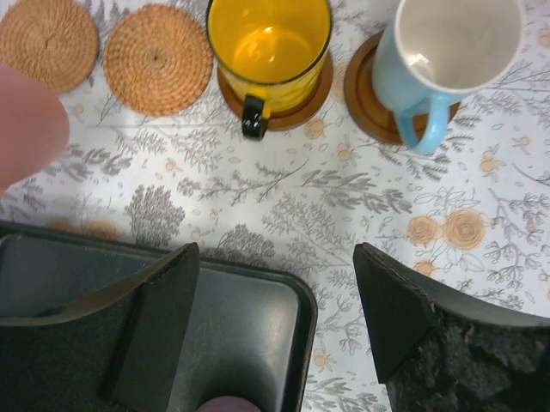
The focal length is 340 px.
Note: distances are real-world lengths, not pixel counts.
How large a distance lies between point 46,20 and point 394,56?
0.328 m

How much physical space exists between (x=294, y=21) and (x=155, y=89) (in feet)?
0.473

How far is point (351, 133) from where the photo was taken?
323 mm

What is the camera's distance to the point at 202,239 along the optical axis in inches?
12.96

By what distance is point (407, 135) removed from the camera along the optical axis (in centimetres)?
26.2

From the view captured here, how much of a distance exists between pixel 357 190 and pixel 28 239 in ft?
1.080

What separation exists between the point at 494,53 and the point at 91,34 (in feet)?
1.135

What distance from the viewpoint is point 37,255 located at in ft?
1.089

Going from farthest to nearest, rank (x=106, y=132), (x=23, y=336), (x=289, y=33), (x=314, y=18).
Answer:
(x=106, y=132) > (x=289, y=33) > (x=314, y=18) > (x=23, y=336)

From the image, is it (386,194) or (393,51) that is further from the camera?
(386,194)

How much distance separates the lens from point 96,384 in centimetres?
6.9

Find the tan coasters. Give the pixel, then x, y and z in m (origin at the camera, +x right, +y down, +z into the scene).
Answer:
(160,58), at (-0.113, -0.145, 0.321)

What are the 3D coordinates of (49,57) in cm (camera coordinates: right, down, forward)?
(-22.2, -14.8, 32.2)

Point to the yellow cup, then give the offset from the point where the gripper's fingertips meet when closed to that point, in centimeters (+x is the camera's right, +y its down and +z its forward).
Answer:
[270,38], offset (-0.6, -17.7, 15.9)

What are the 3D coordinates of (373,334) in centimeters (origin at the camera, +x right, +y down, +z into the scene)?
(3.6, 4.7, 12.5)

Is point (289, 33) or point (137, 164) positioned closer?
point (289, 33)

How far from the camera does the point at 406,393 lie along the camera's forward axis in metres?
0.093

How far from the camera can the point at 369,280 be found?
0.431 feet

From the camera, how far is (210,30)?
23.0 centimetres
